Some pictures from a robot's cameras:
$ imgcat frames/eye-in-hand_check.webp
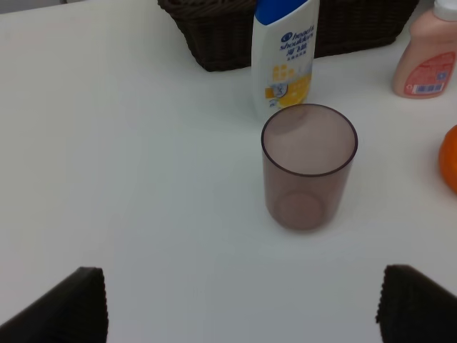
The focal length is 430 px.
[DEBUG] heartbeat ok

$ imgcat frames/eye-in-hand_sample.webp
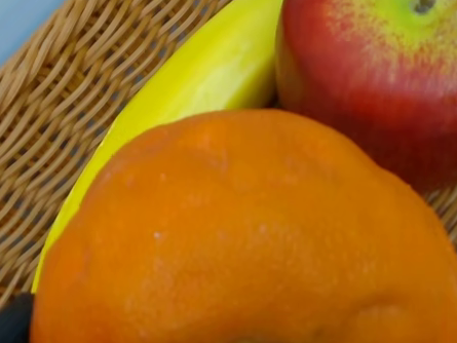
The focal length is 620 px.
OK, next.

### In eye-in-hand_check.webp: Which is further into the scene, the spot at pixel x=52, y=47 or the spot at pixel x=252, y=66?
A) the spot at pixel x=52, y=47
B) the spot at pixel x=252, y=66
A) the spot at pixel x=52, y=47

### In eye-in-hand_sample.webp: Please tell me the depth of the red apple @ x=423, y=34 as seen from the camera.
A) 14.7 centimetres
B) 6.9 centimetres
A) 14.7 centimetres

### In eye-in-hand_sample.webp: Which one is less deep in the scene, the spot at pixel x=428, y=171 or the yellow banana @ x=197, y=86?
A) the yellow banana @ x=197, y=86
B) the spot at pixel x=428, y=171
B) the spot at pixel x=428, y=171

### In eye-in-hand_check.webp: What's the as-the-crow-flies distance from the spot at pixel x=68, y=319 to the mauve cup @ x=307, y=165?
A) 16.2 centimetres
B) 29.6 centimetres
B) 29.6 centimetres

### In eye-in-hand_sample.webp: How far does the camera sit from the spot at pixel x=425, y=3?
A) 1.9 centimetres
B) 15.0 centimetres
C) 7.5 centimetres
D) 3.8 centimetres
B) 15.0 centimetres

